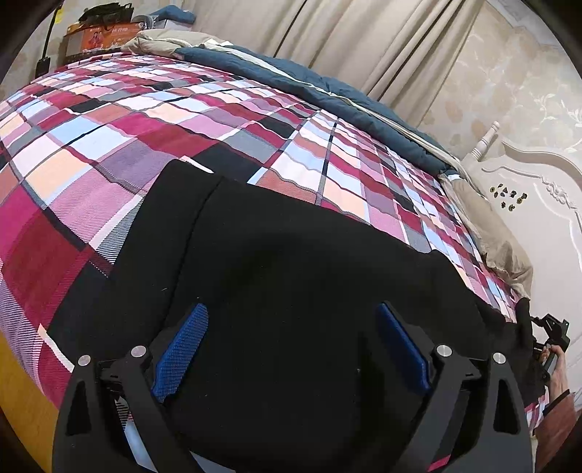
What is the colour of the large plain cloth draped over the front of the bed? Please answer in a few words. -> Black or very dark
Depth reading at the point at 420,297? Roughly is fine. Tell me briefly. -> Approximately 18cm.
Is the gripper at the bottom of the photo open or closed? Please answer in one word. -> Open
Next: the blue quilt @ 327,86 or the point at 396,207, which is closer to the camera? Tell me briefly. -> The closer one is the point at 396,207.
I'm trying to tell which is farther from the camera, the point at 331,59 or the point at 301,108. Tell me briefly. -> The point at 331,59, I'd say.
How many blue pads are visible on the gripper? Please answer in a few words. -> Two blue pads
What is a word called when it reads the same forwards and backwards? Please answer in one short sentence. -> Such a word is called a palindrome.
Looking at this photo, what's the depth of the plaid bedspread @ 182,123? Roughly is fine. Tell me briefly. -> 23cm from the camera.
